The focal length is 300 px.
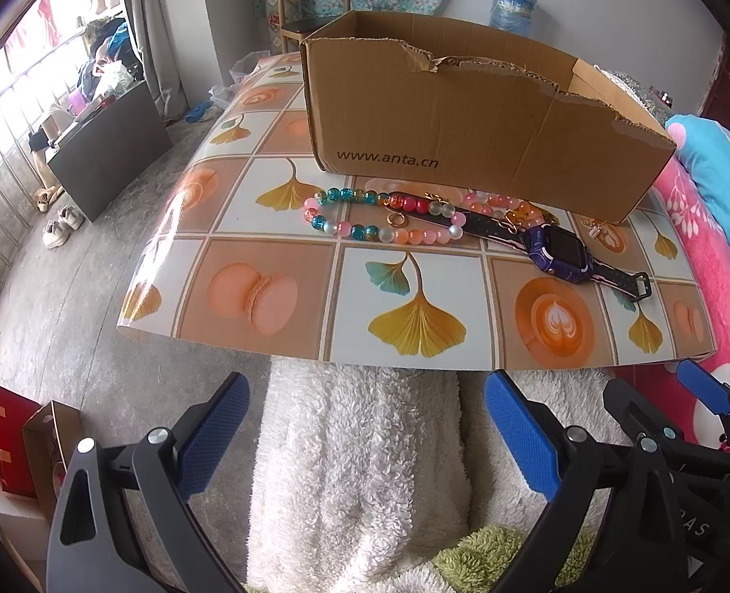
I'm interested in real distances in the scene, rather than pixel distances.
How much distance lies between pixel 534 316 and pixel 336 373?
5.04 inches

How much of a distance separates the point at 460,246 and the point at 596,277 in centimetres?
11.4

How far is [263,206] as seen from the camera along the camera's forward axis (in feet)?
0.687

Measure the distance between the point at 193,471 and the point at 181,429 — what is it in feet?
0.046

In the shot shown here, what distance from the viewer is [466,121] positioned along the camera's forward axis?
0.542ft

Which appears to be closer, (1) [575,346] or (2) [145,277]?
(1) [575,346]

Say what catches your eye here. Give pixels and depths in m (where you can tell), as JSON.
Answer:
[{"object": "white fleece", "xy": [366, 469], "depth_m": 0.146}, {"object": "worktop", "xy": [270, 343], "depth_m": 0.159}, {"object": "box", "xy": [462, 127], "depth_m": 0.170}, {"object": "pink bead strand", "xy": [491, 203]}, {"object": "small gold ring", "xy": [396, 220]}]

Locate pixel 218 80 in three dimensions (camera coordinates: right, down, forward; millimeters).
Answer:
(-796, -1166, 1133)

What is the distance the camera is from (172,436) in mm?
65

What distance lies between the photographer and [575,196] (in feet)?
0.647

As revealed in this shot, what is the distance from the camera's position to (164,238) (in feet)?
0.640

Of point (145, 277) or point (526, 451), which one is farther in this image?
point (145, 277)

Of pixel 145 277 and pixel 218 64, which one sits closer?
pixel 145 277

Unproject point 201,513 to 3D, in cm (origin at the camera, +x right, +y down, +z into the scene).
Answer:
(-36.9, 48.7, 45.2)

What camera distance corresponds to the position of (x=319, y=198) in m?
0.203

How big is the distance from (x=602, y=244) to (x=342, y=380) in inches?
9.68

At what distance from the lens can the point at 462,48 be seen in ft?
0.848

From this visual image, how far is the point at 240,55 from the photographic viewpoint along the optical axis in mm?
1158
